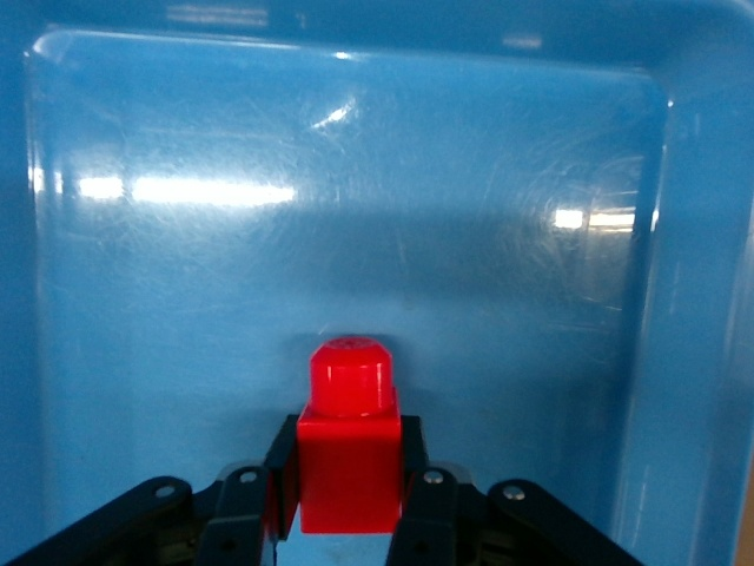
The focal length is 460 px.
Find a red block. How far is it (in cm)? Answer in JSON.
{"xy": [350, 442], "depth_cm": 13.5}
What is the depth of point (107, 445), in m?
0.16
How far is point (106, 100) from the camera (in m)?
0.15
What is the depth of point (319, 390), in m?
0.14
